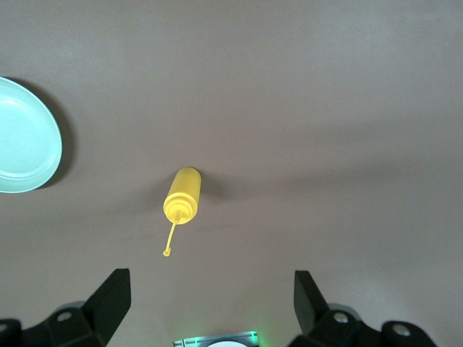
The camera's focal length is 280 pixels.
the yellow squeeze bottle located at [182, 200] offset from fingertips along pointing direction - 0.218 m
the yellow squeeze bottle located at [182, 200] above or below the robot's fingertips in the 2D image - above
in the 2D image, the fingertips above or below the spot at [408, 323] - above
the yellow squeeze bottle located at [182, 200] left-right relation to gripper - left
